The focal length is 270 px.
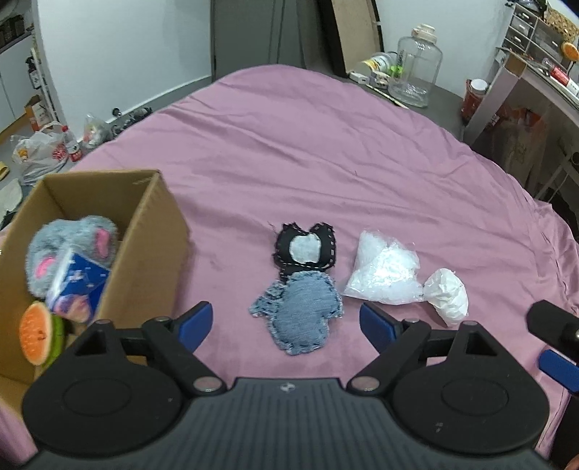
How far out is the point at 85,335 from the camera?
0.234ft

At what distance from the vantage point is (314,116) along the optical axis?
15.64 inches

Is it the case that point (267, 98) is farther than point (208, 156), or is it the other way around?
point (267, 98)

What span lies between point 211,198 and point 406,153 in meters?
0.29

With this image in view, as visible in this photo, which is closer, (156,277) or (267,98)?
(156,277)

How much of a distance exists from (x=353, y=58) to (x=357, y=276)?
0.71m

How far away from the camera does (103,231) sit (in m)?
0.19

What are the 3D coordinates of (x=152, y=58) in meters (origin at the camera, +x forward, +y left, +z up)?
(1.002, 0.682, 0.931)

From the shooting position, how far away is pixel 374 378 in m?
0.06

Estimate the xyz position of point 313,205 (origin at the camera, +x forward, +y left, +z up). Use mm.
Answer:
(287, -28, 39)

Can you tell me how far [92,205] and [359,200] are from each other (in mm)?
283

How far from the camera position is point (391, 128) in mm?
406

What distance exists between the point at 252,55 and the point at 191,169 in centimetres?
121.0

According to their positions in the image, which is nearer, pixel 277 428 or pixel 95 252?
pixel 277 428

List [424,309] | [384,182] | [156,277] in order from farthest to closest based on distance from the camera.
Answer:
1. [384,182]
2. [424,309]
3. [156,277]

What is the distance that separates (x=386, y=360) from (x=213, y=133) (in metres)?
0.37

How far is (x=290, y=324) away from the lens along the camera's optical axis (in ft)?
0.64

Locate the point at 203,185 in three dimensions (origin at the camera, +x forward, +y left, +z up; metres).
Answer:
(0.292, 0.095, 0.065)

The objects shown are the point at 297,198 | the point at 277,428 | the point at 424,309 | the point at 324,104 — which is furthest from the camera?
the point at 324,104

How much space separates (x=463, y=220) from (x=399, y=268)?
16.9cm

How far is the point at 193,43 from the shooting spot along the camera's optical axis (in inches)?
44.20

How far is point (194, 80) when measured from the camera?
4.319 feet

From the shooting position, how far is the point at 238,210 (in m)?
0.27
